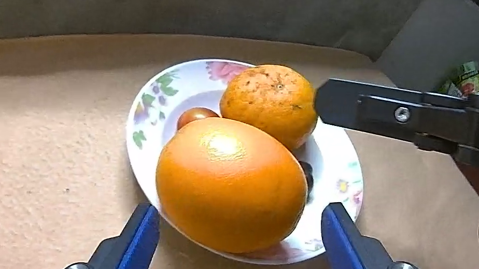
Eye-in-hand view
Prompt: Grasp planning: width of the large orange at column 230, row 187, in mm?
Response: 72 millimeters.

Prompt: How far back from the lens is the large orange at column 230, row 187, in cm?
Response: 13 centimeters.

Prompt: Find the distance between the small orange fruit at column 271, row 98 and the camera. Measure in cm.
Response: 22 centimeters.

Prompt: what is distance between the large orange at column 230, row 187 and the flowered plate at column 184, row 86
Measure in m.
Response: 0.14 meters.

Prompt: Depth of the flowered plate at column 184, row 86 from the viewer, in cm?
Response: 25 centimeters.

